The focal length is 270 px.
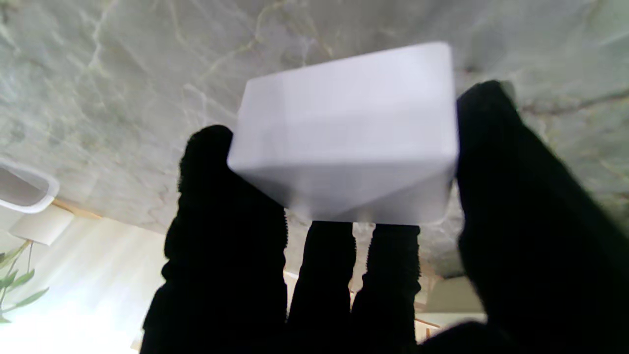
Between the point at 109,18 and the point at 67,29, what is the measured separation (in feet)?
0.092

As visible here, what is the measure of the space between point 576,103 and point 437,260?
19.4 cm

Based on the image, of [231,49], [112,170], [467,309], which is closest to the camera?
[231,49]

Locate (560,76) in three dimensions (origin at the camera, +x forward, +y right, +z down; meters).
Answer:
(0.081, 0.078, -0.032)

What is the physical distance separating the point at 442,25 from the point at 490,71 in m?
0.023

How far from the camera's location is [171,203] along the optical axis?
1.002 feet

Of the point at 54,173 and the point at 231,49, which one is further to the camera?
the point at 54,173

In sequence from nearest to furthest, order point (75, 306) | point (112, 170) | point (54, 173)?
1. point (112, 170)
2. point (54, 173)
3. point (75, 306)

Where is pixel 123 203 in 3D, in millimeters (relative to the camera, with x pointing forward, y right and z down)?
(362, -251, 33)

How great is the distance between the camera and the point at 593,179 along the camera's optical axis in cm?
11.4

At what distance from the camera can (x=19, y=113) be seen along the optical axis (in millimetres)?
200

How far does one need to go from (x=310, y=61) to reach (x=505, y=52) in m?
0.062

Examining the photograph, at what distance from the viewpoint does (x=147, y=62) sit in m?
0.120

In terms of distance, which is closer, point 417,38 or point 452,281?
point 417,38

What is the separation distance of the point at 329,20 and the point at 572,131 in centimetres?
9.6

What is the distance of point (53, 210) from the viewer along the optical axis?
45.9cm

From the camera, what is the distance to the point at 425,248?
9.08 inches

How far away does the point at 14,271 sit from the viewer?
0.393 metres

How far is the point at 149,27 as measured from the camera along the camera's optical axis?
4.06 inches

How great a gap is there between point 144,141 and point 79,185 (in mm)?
232

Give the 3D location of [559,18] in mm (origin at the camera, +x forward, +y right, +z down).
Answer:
(69, 66, -42)

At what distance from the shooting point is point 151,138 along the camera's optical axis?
182mm

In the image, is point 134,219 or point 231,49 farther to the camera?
point 134,219
